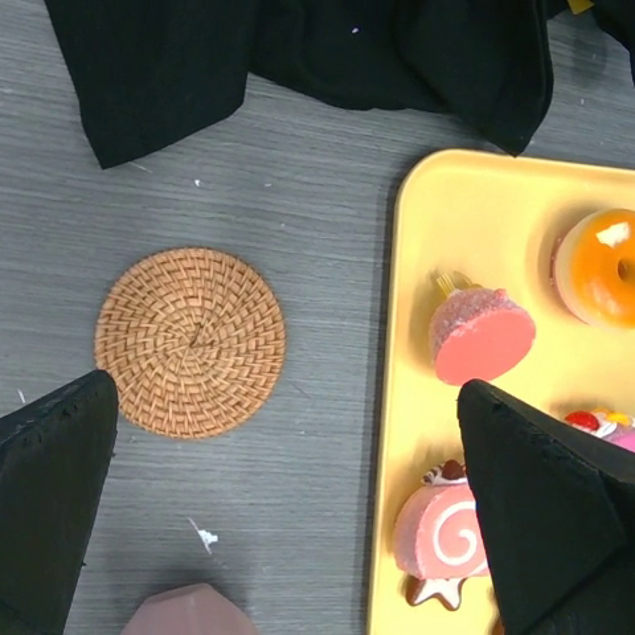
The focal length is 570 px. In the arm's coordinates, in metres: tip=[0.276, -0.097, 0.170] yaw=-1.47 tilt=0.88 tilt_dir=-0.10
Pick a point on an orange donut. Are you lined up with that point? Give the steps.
Orange donut: at (614, 254)
Spot straight below the gripper: (217, 350)
Gap right in the image ≈ 0.214 m
Gap up in the image ≈ 0.052 m
Image right, in the arm's axes = (cos(yaw), sin(yaw)) = (cos(-1.47), sin(-1.47)) = (0.101, -0.995)
Image up, in the arm's axes = (-sin(yaw), cos(yaw)) = (0.995, 0.101)
Move = gap right × image right + gap up × image up = 0.214 × (0.101, -0.995) + 0.052 × (0.995, 0.101) = (0.073, -0.208) m
New position = tip + move = (0.276, -0.097) + (0.073, -0.208) = (0.349, -0.305) m
Distance to move = √(0.073² + (-0.208)²) = 0.220 m
Lined up (within 0.02 m)? 0.220 ≥ 0.02, so no
